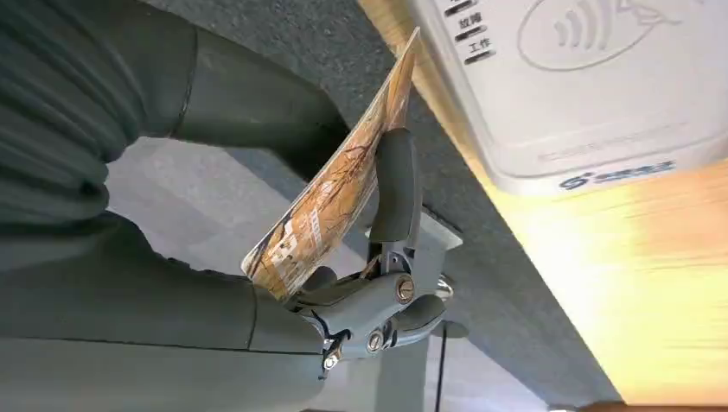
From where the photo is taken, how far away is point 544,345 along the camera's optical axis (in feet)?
7.520

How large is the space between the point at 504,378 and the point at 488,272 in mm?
1749

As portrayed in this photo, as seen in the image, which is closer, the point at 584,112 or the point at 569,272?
the point at 584,112

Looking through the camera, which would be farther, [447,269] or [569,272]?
[447,269]

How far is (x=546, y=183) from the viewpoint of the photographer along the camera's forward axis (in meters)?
0.151

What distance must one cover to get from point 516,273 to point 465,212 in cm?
49.5

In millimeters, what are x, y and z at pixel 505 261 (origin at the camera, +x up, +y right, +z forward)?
(-240, 614, 1617)

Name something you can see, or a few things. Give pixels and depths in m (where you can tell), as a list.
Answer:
- card (331, 199)
- sensor (586, 80): 0.114 m

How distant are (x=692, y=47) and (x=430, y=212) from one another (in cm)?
133.7

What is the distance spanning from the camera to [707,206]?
17.6cm

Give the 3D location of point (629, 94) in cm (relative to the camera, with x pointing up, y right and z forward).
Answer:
(3.4, 8.2, 11.4)

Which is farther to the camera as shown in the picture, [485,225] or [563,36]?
[485,225]

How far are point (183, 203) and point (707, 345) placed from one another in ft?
6.076

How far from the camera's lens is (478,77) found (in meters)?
0.120

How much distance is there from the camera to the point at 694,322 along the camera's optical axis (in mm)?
260

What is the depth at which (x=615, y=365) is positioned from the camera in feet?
1.140

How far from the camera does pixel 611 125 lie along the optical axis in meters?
0.124

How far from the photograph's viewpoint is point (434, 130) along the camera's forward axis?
112.6 centimetres
